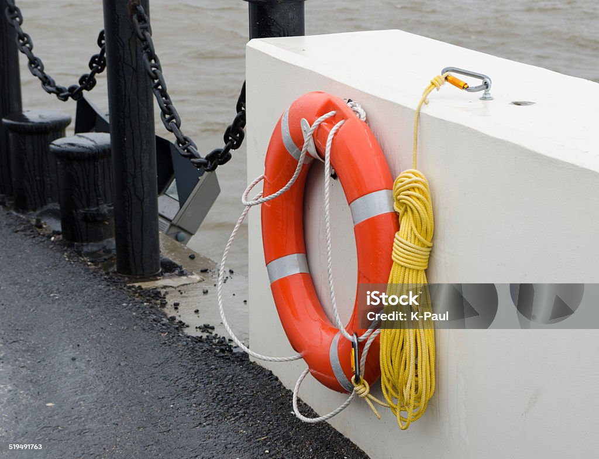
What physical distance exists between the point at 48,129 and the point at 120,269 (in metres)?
1.24

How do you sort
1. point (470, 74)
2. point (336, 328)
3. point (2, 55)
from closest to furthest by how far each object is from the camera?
point (470, 74) → point (336, 328) → point (2, 55)

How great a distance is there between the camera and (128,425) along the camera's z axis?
8.94ft

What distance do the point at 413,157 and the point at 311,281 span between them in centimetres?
72

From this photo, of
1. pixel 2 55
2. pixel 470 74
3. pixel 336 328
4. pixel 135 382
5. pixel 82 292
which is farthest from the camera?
pixel 2 55

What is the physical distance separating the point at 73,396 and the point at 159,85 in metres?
1.37

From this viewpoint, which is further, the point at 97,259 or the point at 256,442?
the point at 97,259

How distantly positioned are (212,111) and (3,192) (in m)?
4.38

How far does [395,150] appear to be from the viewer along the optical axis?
2.18 metres

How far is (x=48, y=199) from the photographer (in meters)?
4.74

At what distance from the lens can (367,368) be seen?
7.45ft

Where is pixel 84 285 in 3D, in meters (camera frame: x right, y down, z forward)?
(-1.05, 0.28, 3.81)

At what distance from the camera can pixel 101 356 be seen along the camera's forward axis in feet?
10.5

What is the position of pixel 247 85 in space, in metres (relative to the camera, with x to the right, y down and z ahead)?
(-0.19, -0.52, 2.83)

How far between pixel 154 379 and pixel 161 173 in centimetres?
250

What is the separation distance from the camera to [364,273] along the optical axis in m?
2.18

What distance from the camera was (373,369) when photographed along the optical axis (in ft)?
7.44

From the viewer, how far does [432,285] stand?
209 centimetres

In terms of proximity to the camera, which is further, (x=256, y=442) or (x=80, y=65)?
(x=80, y=65)

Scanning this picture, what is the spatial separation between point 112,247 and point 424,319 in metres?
2.53

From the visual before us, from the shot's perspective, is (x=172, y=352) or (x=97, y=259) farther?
(x=97, y=259)

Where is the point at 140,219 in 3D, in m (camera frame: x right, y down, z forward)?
(-0.77, -0.05, 3.80)

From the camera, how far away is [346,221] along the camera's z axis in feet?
7.95
